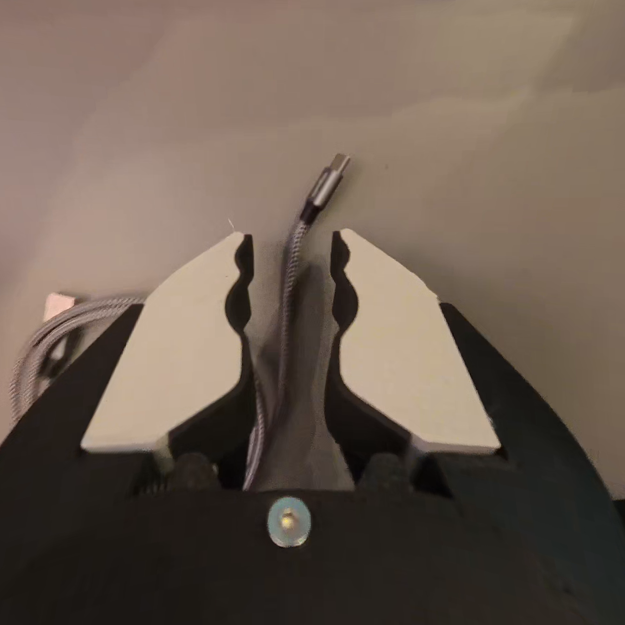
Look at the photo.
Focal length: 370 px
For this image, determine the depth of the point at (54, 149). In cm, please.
14.2cm
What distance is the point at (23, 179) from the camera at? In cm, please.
14.4cm
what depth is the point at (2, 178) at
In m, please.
0.144m
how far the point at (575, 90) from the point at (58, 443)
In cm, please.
20.6cm
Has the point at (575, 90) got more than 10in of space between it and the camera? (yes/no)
no
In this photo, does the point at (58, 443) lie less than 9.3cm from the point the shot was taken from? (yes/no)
yes
